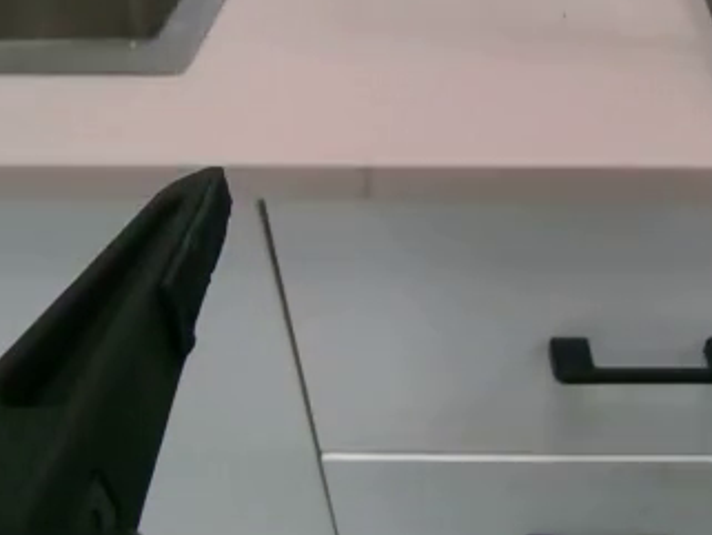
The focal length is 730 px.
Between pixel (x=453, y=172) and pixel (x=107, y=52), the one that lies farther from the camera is pixel (x=107, y=52).
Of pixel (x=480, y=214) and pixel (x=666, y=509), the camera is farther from pixel (x=666, y=509).
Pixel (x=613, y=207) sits 11.8 inches from the camera.
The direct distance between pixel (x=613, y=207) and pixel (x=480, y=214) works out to 2.3 inches.
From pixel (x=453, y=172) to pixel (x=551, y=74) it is 3.2 inches.
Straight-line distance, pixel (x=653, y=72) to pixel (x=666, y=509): 12.4 inches.
